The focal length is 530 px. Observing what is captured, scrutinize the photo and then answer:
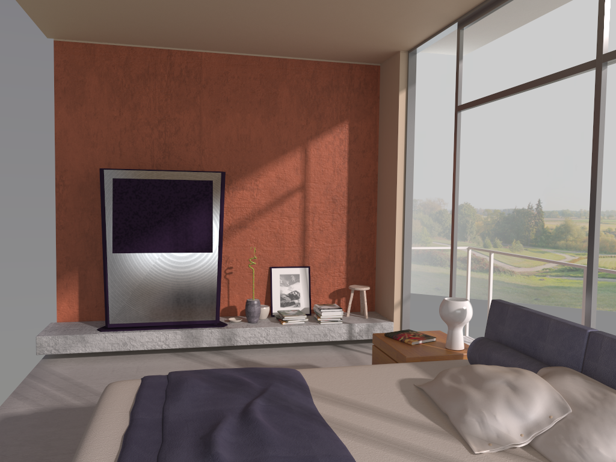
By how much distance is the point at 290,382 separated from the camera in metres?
2.84

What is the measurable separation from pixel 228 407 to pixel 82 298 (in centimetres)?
370

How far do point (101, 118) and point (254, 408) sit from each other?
13.6 feet

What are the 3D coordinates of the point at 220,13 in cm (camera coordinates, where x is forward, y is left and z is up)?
(457, 75, 186)

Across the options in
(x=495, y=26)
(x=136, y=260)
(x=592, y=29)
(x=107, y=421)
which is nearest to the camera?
(x=107, y=421)

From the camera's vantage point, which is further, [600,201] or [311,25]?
[311,25]

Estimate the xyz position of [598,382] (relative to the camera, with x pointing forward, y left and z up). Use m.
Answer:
(2.31, -1.26, -0.66)

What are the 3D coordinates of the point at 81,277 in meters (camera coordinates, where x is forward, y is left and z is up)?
(5.56, 2.36, -0.49)

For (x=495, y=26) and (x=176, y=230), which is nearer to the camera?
(x=495, y=26)

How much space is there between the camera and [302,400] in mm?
2629

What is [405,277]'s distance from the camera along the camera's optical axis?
18.8ft

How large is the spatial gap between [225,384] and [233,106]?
3.73m

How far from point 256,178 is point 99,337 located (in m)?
2.29

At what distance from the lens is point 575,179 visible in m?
20.0

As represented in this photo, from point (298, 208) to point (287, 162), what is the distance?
0.53m

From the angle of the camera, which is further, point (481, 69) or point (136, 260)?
point (481, 69)

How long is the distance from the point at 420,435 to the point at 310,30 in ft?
12.7

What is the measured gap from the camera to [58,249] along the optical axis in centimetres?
549

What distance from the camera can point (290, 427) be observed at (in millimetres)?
2281

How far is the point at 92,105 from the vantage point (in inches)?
216

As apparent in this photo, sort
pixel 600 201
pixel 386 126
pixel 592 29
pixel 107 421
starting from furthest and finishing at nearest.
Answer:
pixel 592 29 > pixel 386 126 > pixel 600 201 > pixel 107 421

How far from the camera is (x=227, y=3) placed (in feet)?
14.3

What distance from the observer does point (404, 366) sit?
10.6 ft
